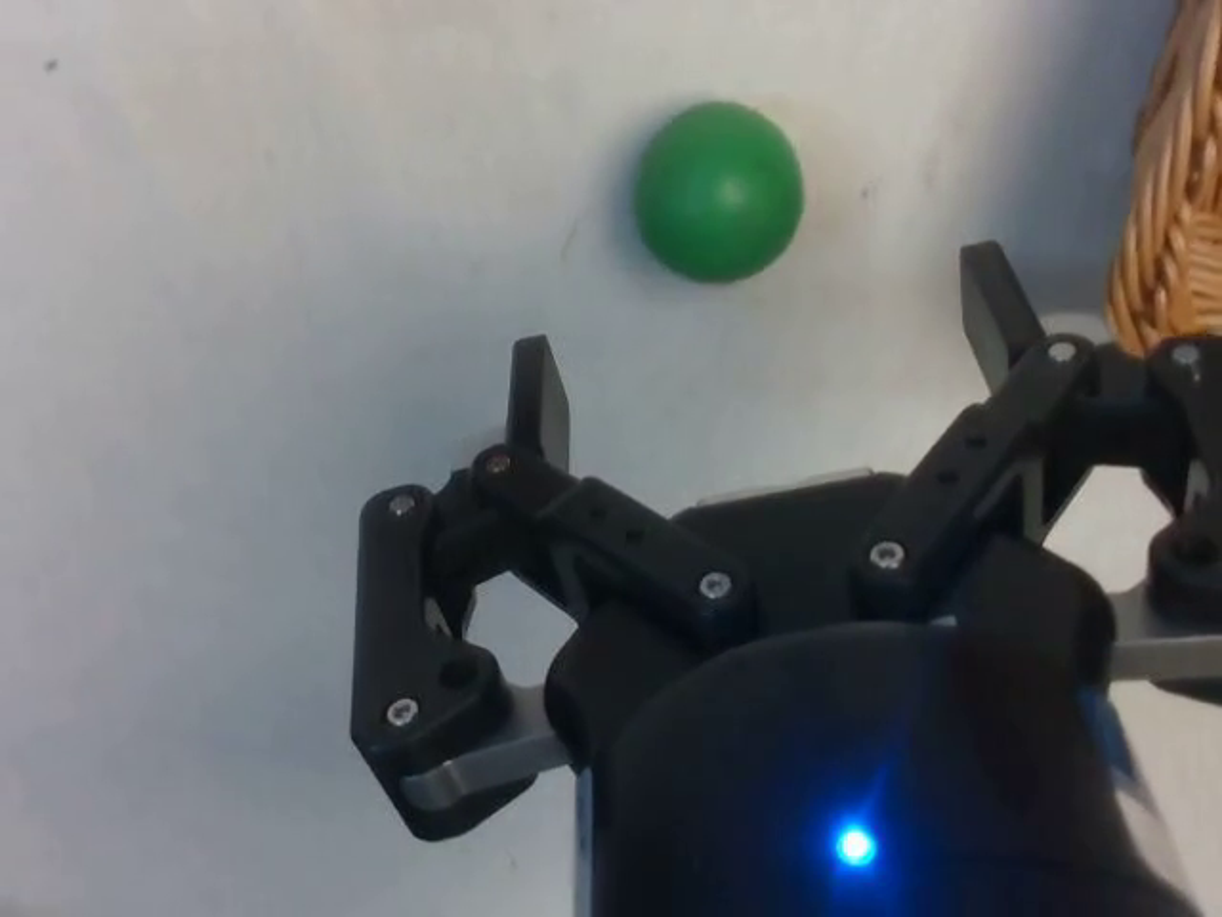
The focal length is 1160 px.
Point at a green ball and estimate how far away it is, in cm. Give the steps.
Pixel: (718, 180)
Opposite edges: (656, 255), (779, 133)
Size in the image = √((779 - 656)² + (255 - 133)²) = 173 px
True size ≈ 4.2 cm
Depth = focal length × true size / size in the image = 1160 × 4.2 / 173 = 28.2 cm
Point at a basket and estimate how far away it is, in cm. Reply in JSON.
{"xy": [1165, 287], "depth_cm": 26.5}
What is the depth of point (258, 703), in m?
0.44
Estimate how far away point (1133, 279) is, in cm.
26.4
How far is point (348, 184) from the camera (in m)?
0.32
